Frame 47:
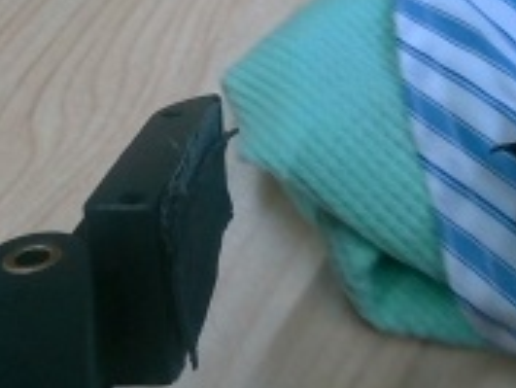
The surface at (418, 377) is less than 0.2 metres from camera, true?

yes

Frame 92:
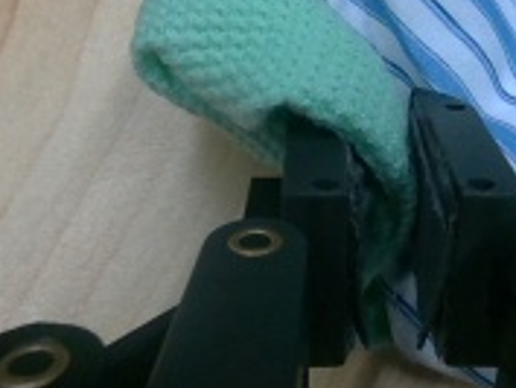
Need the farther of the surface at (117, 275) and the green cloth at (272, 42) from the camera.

the surface at (117, 275)

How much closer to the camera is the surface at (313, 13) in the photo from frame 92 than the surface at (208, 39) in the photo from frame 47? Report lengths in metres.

0.069 metres

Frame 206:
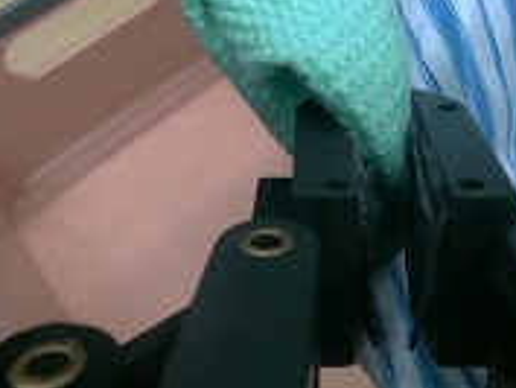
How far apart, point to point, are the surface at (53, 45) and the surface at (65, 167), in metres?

0.067 metres

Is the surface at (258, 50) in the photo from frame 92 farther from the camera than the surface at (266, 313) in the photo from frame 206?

yes

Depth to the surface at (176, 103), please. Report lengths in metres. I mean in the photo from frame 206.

0.352 metres

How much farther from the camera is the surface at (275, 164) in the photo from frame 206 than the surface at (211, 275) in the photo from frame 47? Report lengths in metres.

0.223 metres

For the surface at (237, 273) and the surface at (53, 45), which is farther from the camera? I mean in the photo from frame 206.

the surface at (53, 45)

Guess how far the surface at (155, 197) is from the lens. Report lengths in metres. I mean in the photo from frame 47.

0.077 metres

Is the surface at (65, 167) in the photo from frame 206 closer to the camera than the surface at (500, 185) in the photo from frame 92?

no

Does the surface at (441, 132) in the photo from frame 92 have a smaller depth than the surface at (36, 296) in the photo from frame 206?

yes

